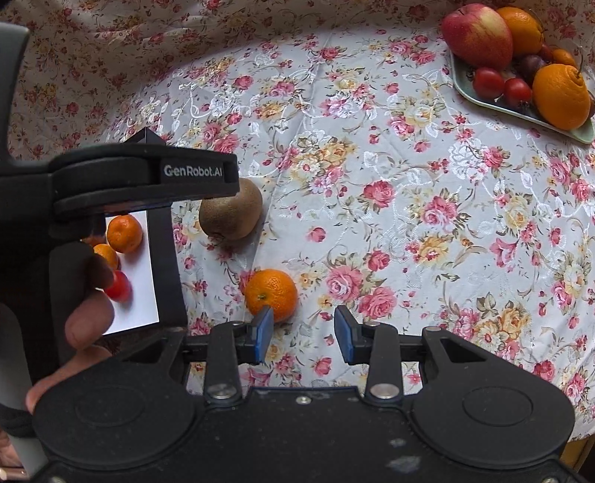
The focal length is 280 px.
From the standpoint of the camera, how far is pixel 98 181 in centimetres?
6.1

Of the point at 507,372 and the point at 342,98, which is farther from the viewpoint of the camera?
the point at 342,98

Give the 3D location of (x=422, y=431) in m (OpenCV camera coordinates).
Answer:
(0.023, 0.037, 0.042)

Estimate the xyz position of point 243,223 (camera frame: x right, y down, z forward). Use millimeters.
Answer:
(-48, -16, 212)

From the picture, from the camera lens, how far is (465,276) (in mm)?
188

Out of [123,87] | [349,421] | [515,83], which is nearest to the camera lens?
[349,421]

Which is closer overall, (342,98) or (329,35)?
(342,98)

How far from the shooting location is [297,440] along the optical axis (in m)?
0.04

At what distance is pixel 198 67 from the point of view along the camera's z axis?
1.028ft

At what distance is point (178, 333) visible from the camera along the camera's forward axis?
3.34 inches

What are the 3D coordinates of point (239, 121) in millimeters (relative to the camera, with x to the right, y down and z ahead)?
(-70, -130, 268)

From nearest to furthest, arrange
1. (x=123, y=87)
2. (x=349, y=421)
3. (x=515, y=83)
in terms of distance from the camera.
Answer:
(x=349, y=421) < (x=515, y=83) < (x=123, y=87)

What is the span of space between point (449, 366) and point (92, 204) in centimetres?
10.7

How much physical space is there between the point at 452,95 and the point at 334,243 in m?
0.19

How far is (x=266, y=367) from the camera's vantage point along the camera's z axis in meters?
0.21

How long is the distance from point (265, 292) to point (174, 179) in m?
0.12

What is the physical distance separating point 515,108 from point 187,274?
361 millimetres

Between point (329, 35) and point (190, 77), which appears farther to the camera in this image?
point (190, 77)

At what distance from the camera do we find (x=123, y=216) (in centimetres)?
25.0

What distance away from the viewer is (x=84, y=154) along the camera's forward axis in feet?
0.18

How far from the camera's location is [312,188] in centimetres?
23.3

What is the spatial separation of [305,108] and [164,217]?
17.6cm

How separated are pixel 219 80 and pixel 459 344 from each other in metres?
0.36
